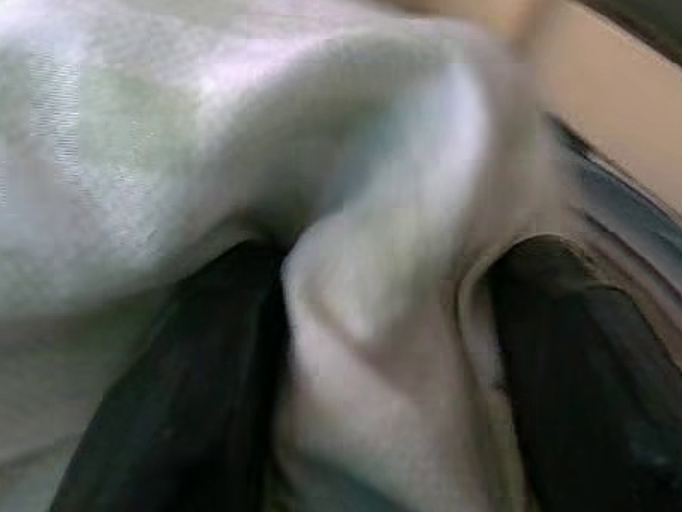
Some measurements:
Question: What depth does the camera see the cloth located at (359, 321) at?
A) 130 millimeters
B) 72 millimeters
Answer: B)

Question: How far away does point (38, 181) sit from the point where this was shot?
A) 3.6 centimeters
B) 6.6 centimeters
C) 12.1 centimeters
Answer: B)

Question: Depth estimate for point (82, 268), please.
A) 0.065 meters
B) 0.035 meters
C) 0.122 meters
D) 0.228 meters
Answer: A)

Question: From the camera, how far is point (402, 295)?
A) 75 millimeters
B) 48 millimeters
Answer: A)

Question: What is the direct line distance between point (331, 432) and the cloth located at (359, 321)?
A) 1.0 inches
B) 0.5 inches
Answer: B)

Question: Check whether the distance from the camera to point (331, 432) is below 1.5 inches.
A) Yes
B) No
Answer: B)

